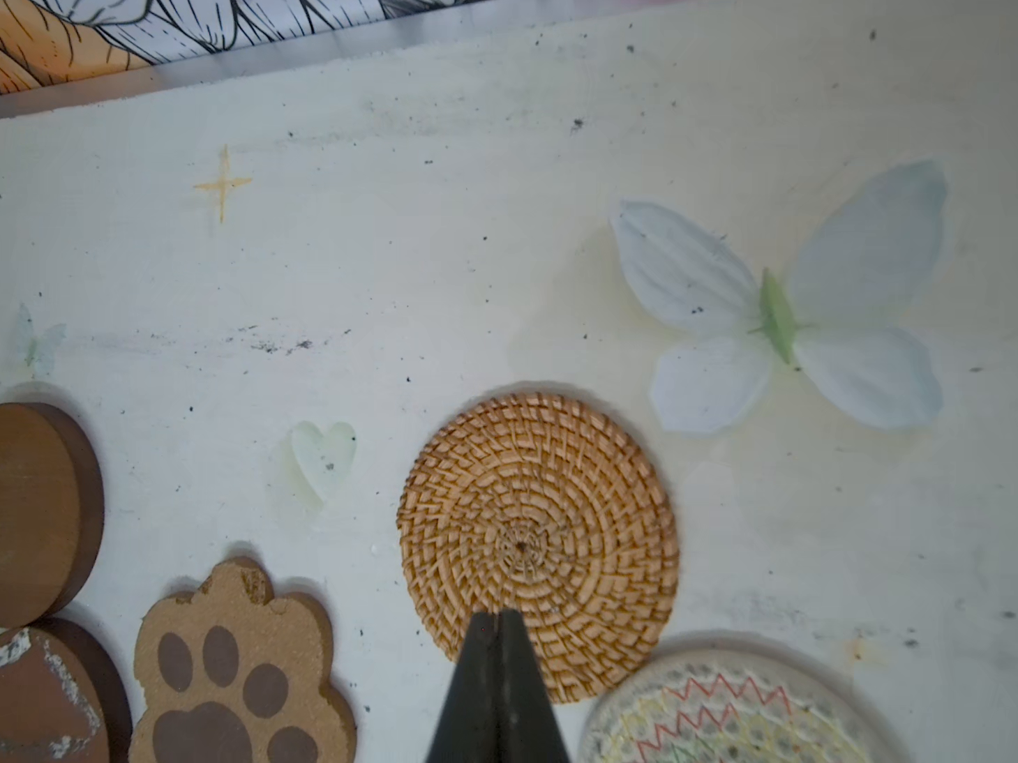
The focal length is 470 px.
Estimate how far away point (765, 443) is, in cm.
16.4
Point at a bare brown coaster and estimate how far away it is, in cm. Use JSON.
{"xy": [21, 485], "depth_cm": 24.6}
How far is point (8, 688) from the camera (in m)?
0.239
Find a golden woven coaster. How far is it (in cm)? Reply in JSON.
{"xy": [533, 517], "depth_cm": 18.2}
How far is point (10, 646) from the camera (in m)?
0.241
